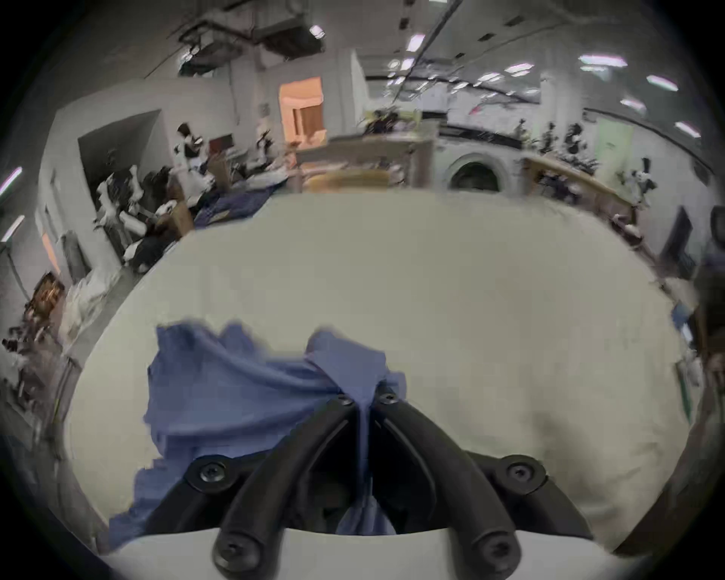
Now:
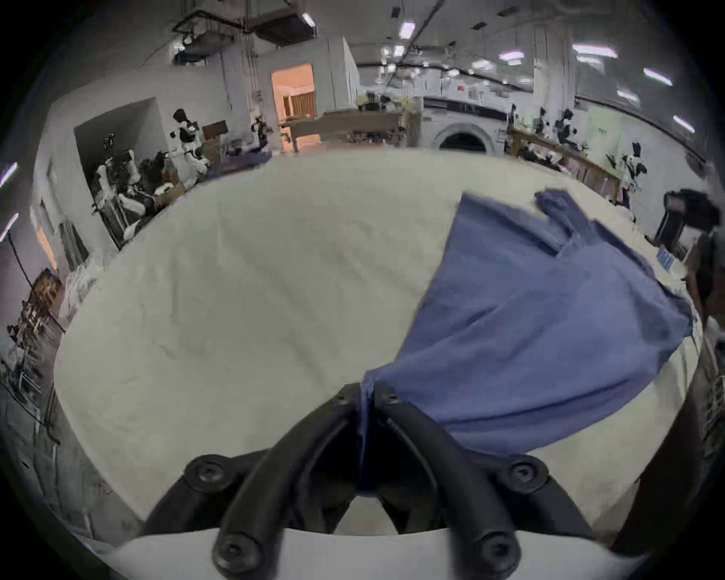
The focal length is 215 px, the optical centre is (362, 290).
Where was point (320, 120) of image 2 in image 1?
[326, 148]
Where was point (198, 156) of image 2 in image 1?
[203, 173]
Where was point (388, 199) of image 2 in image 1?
[396, 326]
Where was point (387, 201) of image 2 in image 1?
[395, 331]
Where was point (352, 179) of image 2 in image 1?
[354, 270]
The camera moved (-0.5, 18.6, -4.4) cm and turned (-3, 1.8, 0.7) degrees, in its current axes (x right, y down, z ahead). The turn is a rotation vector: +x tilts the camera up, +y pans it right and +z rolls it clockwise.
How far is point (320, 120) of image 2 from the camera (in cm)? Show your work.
Same point in image 1: (326, 148)
Lens distortion: too large to triangulate
Depth ≈ 105.9 cm
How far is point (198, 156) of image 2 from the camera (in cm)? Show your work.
Same point in image 1: (203, 173)
Lens distortion: too large to triangulate
Depth ≈ 225.1 cm
